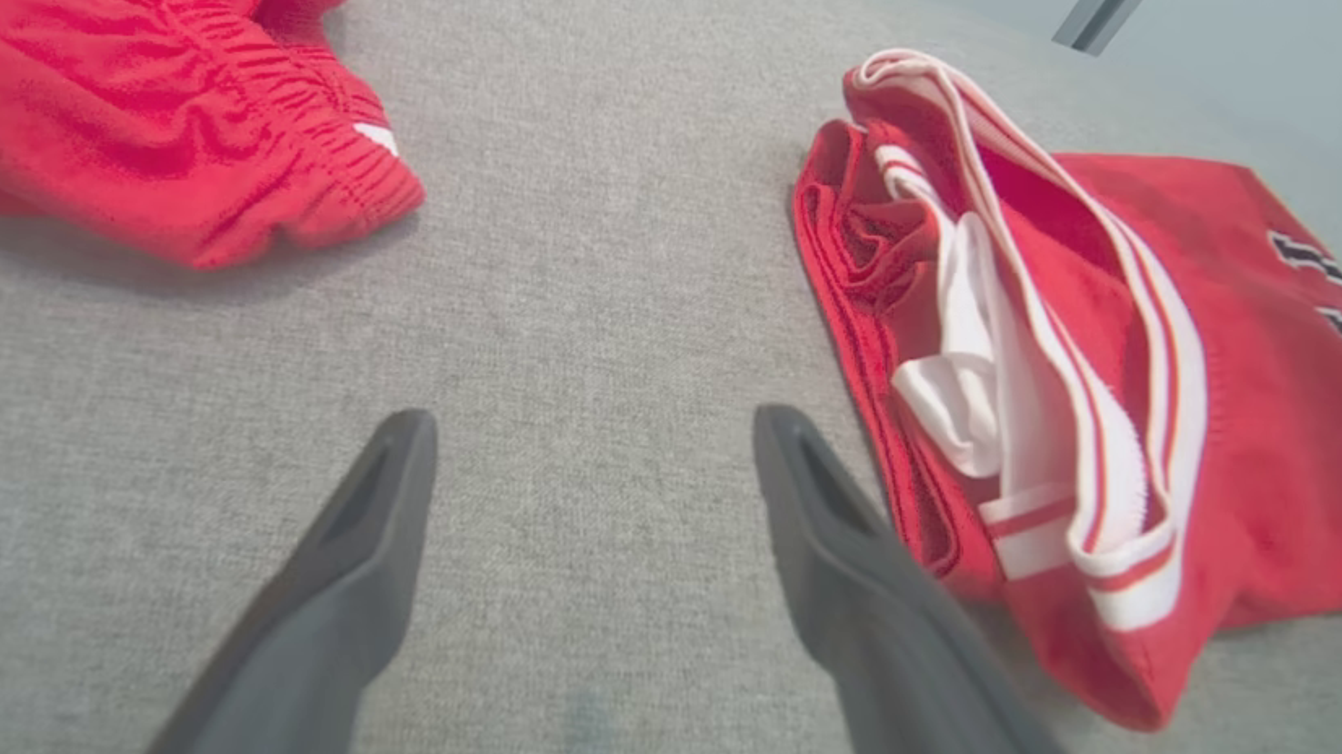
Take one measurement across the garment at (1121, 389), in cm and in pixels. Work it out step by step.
Actual span ≈ 16.4 cm
Edges: (927, 54), (1255, 621)
Span in the image = √((1255 - 927)² + (621 - 54)²) = 655 px
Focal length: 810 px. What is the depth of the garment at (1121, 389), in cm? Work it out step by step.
Depth = focal length · actual span / span in the image = 810 · 16.4 / 655 = 20.3 cm
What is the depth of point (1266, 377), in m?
0.211
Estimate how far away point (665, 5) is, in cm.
32.7
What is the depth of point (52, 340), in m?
0.157
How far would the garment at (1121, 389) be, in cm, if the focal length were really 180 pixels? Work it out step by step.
Depth = focal length · actual span / span in the image = 180 · 16.4 / 655 = 4.5 cm
